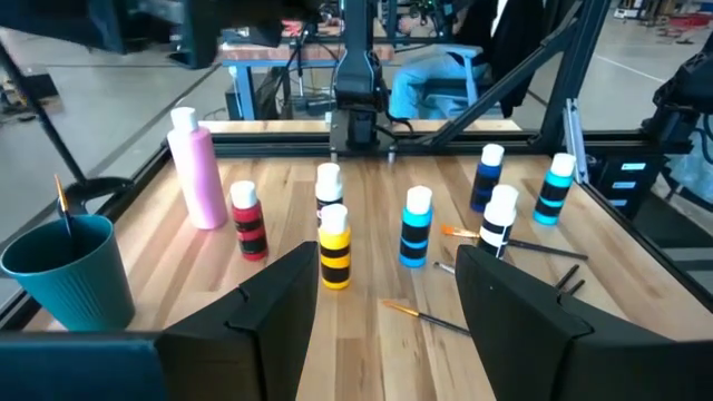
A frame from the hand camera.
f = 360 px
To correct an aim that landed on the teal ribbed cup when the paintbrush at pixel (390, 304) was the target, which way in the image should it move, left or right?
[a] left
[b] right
[b] right
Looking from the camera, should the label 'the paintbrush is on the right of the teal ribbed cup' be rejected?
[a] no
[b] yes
[a] no
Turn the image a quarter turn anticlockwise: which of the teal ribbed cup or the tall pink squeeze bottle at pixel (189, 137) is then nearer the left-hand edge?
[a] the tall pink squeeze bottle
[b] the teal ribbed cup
[a] the tall pink squeeze bottle
